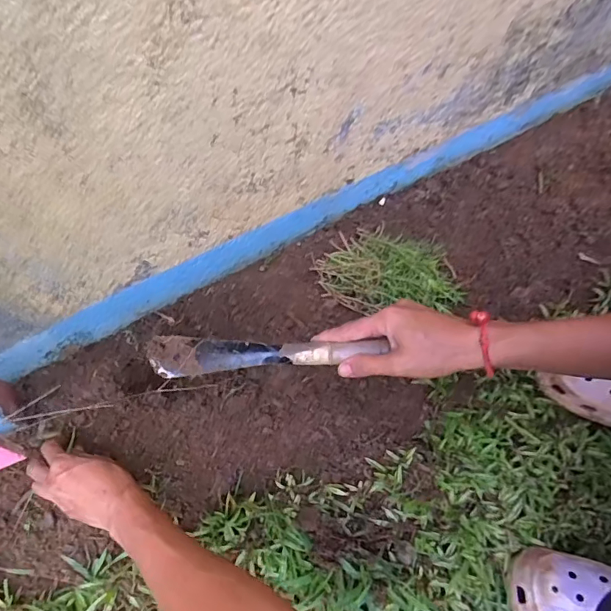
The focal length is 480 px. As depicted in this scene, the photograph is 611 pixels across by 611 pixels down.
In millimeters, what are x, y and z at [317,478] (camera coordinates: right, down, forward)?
(12, 191, 515)

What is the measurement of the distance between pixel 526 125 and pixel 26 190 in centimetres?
66.4

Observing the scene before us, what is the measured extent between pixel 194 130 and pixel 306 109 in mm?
109

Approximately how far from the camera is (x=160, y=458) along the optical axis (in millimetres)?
522

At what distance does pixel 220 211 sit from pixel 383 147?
0.204m

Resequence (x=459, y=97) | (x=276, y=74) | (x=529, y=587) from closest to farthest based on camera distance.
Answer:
(x=276, y=74)
(x=529, y=587)
(x=459, y=97)

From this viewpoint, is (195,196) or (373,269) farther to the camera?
(373,269)

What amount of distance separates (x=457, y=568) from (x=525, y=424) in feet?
0.568

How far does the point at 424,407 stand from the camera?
0.547m

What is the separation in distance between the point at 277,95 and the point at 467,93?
268mm

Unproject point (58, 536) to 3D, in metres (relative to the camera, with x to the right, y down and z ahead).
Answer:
(-0.265, 0.248, 0.473)

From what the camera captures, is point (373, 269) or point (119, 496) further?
point (373, 269)

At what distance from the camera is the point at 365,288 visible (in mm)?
590

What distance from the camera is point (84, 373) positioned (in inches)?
22.52

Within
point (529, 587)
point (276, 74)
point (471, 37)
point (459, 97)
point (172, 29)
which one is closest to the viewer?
point (172, 29)

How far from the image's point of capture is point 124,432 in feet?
1.731

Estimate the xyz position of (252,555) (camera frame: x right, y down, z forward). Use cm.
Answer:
(-5.5, 25.6, 46.7)

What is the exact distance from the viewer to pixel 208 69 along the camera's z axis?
35.8cm

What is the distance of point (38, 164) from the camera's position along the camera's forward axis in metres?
0.339

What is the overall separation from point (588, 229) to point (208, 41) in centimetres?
55.0

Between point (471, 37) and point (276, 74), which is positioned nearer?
point (276, 74)

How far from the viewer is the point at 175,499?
50.2 cm

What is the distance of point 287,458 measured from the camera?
52.7 centimetres
